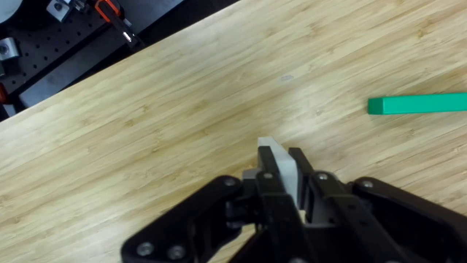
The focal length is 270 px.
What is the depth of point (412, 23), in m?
0.24
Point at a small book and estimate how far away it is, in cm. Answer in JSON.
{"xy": [288, 171], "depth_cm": 14.9}
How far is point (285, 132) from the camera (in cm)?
26.2
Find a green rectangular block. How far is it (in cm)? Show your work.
Pixel: (423, 104)
Endpoints: (416, 95), (417, 113)
Size in pixels = √((417 − 416)² + (113 − 95)²) = 18 px
True size ≈ 1.5 cm
Depth = focal length × true size ÷ size in pixels = 270 × 1.5 ÷ 18 = 22.5 cm
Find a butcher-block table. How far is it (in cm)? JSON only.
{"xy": [164, 120], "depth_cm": 26.9}
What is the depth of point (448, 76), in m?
0.25
